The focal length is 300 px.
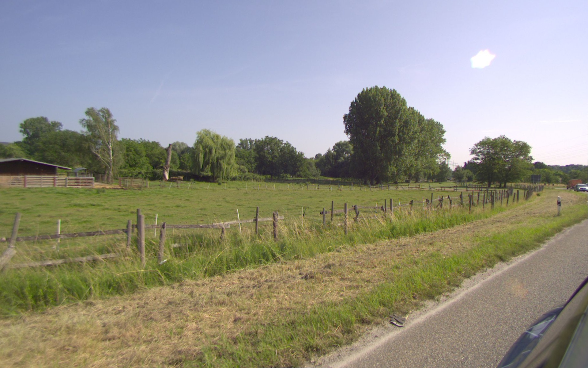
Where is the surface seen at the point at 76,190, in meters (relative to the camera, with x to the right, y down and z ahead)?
(-27.85, 1.28, 39.62)

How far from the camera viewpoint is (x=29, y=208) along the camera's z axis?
22553 millimetres

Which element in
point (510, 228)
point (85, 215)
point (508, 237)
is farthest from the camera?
point (85, 215)

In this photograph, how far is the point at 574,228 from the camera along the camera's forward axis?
10.5 metres

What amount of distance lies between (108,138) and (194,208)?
138ft

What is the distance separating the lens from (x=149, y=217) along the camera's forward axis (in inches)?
811

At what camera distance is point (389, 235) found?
1082 centimetres

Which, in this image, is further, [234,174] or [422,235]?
[234,174]

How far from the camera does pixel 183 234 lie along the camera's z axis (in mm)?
13028

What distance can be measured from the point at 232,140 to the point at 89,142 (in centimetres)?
3151

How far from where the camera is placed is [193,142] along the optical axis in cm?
7540

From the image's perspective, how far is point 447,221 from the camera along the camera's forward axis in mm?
13984

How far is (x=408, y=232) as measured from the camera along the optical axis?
460 inches

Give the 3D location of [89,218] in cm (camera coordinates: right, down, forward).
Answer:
(-1301, 238, 1977)

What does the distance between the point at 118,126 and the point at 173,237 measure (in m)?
58.5

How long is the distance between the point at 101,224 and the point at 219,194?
28.6 m

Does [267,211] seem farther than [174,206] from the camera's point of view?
No

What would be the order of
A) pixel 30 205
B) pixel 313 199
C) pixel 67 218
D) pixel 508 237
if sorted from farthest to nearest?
pixel 313 199 > pixel 30 205 > pixel 67 218 > pixel 508 237

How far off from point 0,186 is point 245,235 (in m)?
42.0

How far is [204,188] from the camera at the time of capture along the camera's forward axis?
54631 mm

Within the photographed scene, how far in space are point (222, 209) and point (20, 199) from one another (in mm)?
20753

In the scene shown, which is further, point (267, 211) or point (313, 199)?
point (313, 199)

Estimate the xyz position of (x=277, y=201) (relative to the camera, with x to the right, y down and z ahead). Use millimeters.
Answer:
(-1515, 2484, 37061)
